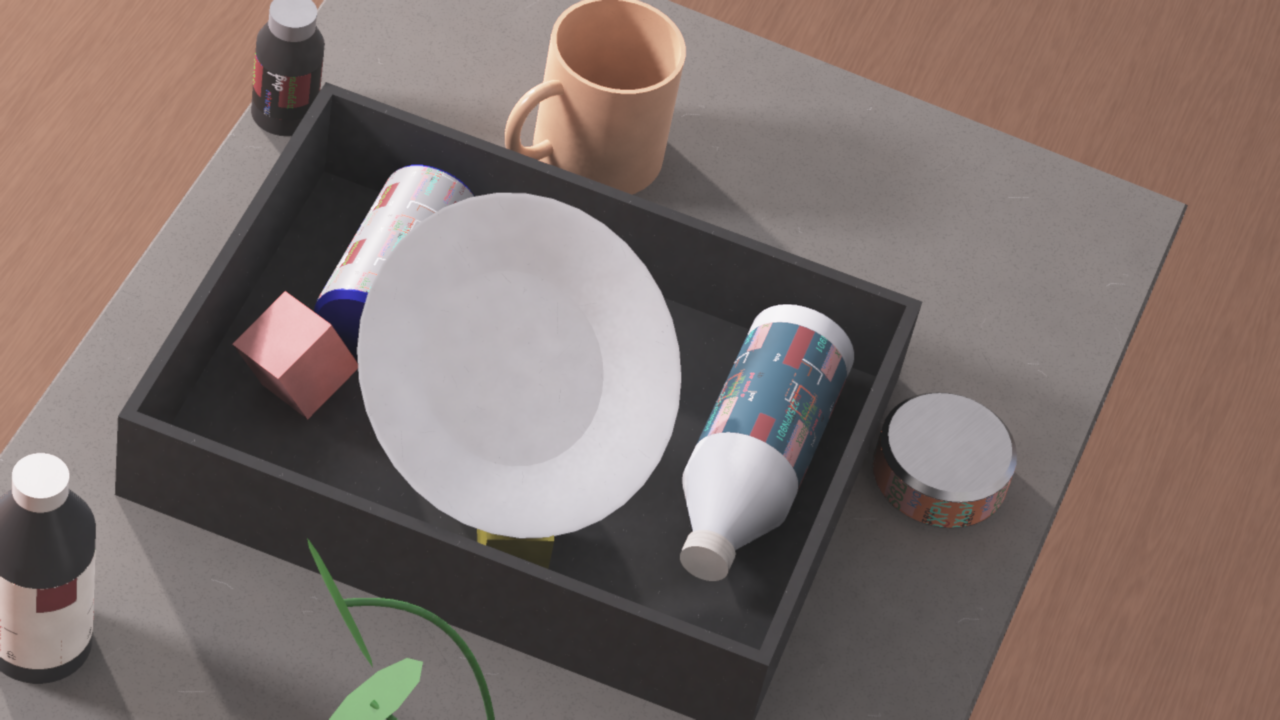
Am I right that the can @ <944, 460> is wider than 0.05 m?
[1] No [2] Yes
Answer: 2
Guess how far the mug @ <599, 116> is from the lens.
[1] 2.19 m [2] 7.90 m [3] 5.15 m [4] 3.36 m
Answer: 1
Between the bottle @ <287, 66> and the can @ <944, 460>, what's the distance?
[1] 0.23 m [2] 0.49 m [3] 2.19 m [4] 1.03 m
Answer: 2
